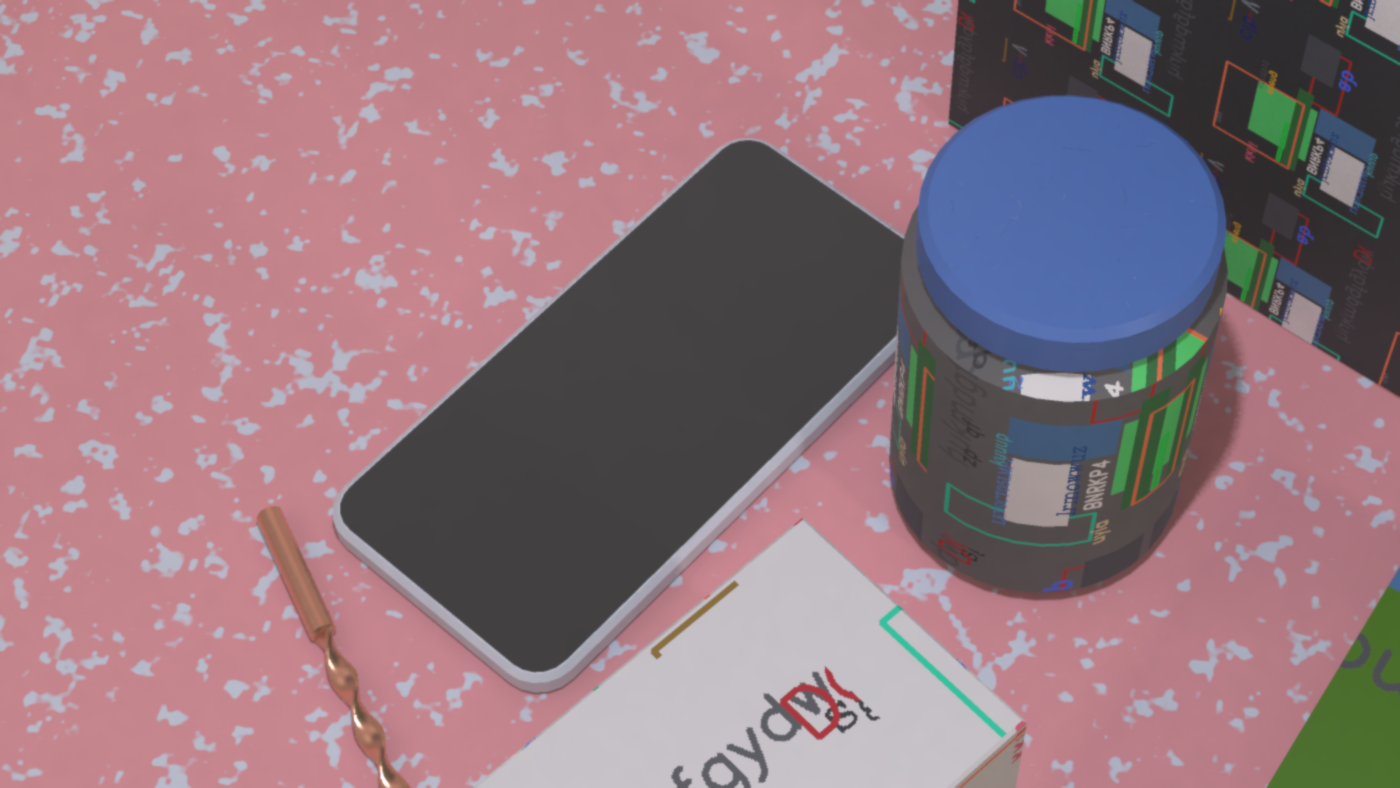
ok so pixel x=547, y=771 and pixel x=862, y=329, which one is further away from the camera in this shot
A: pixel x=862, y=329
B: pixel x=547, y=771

A

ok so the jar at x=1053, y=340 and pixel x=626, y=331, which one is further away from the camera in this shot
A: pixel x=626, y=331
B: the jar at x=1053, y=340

A

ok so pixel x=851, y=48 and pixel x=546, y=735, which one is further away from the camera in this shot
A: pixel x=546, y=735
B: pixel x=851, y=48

B

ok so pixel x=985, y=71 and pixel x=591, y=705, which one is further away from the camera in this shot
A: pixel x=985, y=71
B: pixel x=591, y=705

A

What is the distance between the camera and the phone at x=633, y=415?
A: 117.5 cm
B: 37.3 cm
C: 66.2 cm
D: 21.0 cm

C

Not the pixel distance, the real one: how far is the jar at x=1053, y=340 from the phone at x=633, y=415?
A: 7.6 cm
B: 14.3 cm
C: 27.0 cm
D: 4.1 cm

B

